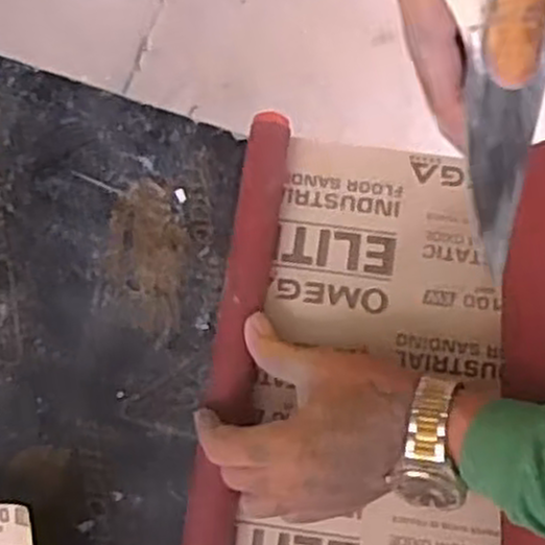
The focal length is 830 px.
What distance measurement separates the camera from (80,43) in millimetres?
1544

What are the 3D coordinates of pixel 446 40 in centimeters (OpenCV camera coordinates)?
(7.4, -9.9, 36.0)

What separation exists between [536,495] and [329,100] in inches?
45.64

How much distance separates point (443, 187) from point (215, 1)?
1039 mm

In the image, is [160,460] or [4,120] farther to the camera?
[4,120]

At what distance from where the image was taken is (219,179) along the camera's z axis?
1.929ft

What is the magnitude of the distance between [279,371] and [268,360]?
0.035ft

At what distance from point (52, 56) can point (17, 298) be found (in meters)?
1.059

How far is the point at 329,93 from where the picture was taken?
1508mm

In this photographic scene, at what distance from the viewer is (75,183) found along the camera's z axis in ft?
1.934

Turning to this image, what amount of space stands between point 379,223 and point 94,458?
25.1cm

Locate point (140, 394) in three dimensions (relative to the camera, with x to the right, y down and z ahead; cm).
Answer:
(-8.9, 8.2, 55.5)

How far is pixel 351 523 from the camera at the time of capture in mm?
535

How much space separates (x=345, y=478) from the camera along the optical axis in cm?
47.4

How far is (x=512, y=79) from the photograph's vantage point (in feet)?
1.155

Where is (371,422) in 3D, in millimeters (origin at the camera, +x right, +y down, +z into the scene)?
(56, 85, 469)

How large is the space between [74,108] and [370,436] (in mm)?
319

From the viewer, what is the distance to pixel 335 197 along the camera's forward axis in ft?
1.915

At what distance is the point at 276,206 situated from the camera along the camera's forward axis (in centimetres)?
56.9
